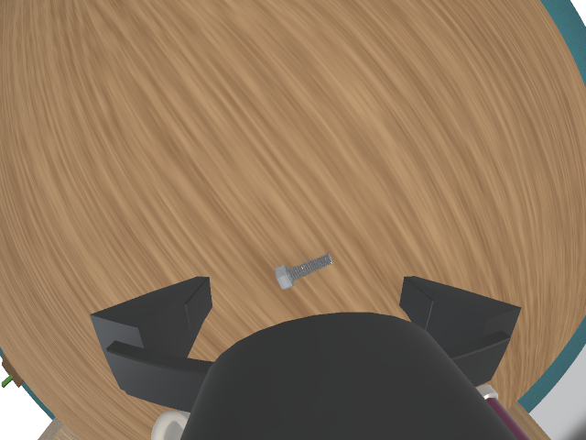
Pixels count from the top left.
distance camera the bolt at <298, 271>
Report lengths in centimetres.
Approximately 12.9 centimeters.
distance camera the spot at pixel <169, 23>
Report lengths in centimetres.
About 10.9 centimeters from the camera.
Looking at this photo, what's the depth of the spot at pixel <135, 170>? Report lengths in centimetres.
It's about 12.6 centimeters away.
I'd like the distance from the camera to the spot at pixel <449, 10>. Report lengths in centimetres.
About 10.9 centimeters.
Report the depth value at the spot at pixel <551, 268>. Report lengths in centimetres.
About 15.0 centimeters from the camera.
